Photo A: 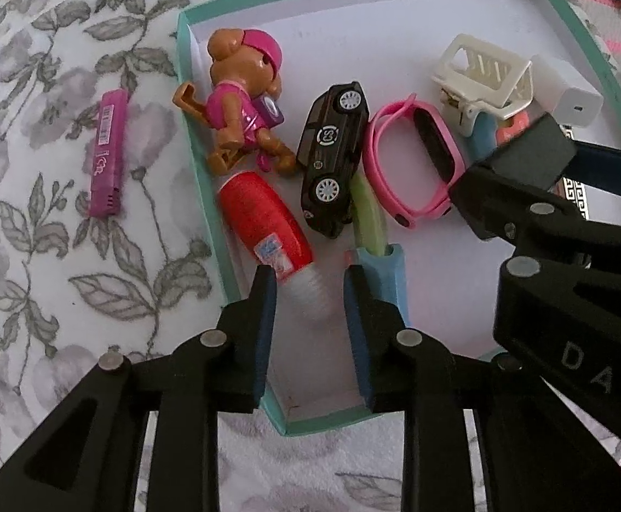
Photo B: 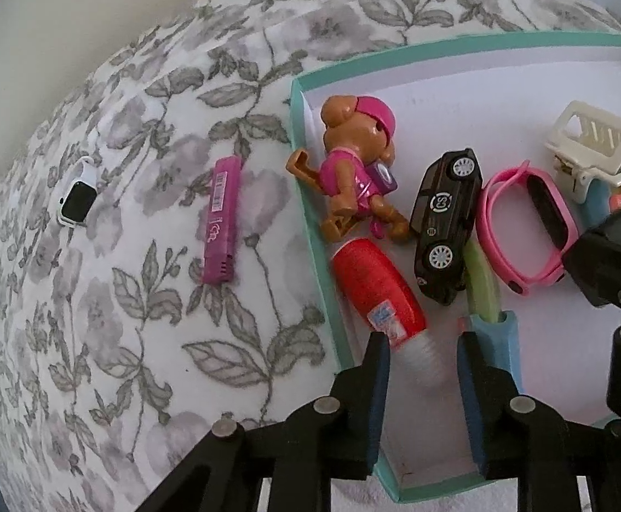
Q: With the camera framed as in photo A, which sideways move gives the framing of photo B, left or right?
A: Left.
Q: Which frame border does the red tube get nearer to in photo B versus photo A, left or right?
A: Right.
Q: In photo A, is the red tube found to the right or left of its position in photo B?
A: Left.
